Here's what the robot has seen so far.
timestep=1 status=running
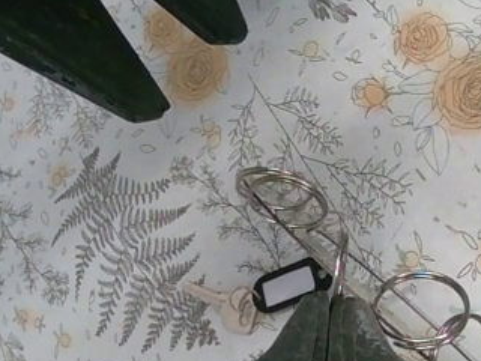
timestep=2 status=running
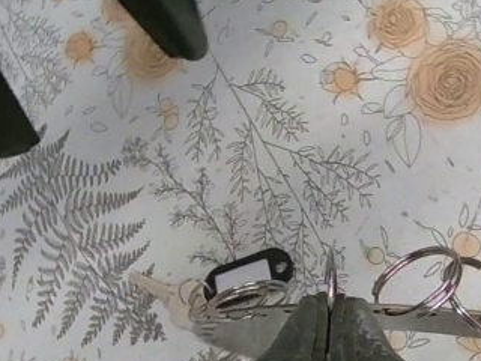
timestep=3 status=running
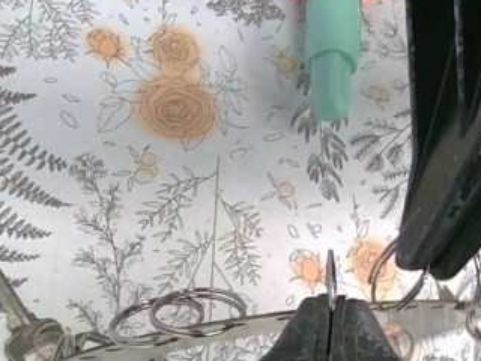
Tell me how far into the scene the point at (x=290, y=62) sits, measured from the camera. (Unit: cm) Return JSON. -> {"answer_cm": 41.3}
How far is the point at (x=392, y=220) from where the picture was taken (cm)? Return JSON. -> {"answer_cm": 37.1}
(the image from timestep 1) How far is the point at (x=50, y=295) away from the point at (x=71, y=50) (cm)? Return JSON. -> {"answer_cm": 30.8}
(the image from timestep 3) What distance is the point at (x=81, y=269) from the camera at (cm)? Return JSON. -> {"answer_cm": 32.5}
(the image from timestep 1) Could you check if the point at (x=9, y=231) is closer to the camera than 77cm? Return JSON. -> {"answer": true}
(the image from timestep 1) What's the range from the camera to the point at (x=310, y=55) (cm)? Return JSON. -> {"answer_cm": 36.5}
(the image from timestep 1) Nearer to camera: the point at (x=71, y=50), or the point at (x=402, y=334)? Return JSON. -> {"answer": "point at (x=71, y=50)"}
